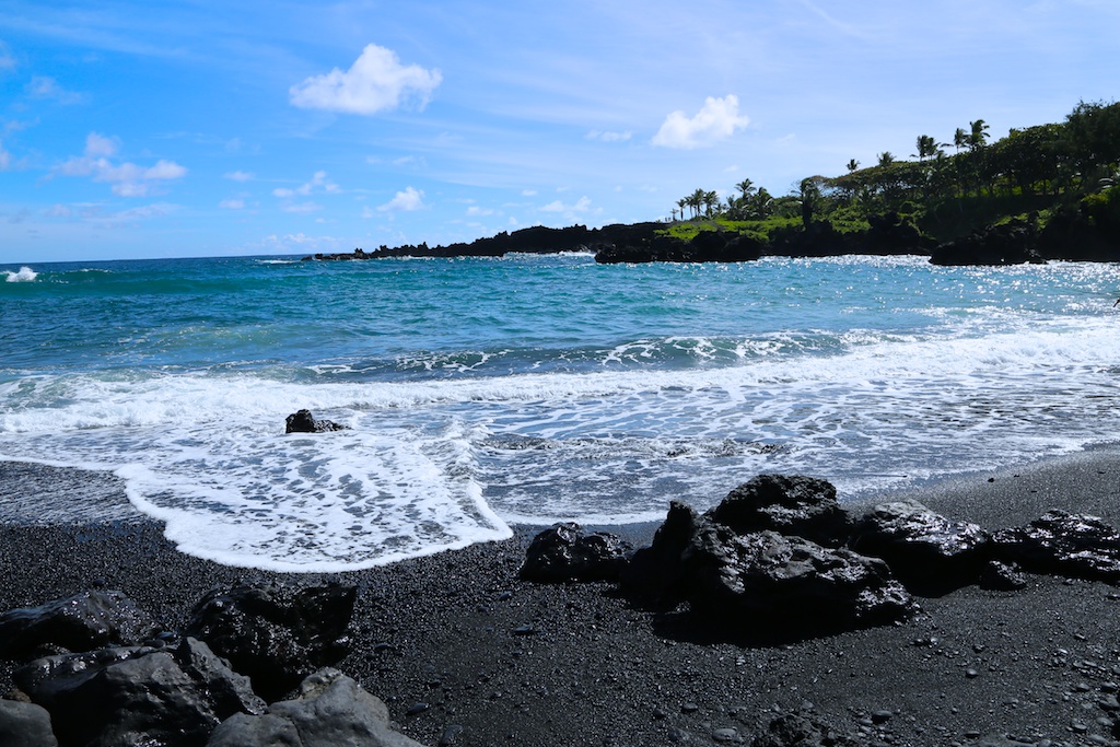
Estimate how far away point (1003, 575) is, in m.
5.199
